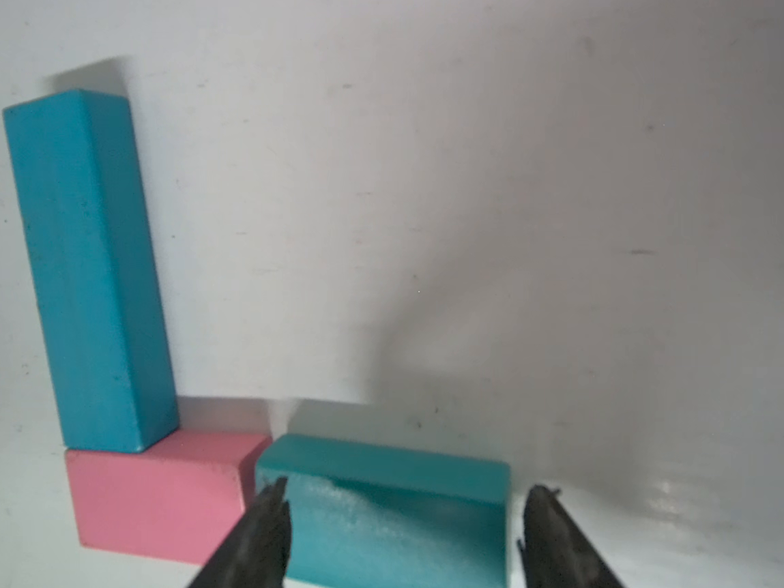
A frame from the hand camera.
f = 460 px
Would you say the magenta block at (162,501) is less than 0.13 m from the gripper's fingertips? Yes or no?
Yes.
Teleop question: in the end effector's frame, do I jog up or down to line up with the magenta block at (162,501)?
Down.
